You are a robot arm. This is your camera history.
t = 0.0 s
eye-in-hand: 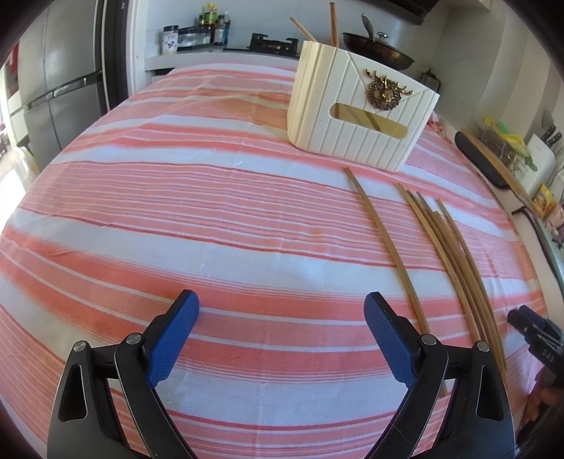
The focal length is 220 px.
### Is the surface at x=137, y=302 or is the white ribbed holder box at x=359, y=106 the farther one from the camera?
The white ribbed holder box at x=359, y=106

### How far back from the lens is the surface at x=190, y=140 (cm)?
21 centimeters

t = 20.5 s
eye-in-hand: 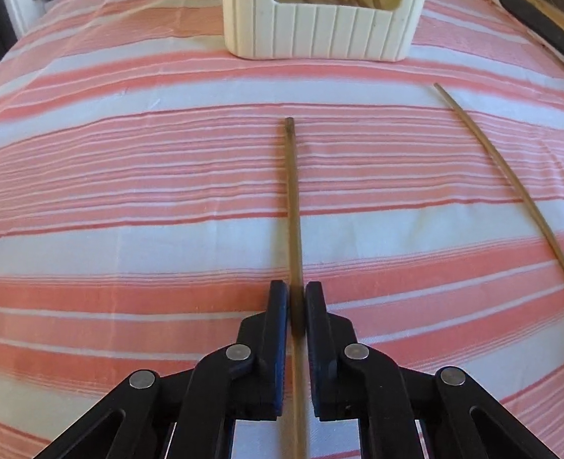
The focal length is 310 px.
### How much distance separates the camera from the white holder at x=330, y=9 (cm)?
18 centimeters

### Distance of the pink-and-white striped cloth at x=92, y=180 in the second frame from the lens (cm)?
15 centimeters

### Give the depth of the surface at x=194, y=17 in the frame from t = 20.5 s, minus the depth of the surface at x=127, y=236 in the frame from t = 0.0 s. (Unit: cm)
12 centimeters

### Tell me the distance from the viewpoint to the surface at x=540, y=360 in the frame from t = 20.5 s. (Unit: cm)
11 centimeters

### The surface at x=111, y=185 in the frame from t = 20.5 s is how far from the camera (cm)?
15 centimeters

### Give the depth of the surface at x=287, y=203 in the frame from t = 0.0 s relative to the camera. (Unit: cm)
17 centimeters

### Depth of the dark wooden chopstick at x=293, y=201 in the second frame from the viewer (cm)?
15 centimeters

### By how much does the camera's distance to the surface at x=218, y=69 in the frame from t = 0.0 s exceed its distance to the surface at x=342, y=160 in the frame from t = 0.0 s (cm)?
22 centimeters

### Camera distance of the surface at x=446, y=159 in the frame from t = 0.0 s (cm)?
36 centimeters

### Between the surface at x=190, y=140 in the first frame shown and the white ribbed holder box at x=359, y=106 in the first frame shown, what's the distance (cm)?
18 centimeters

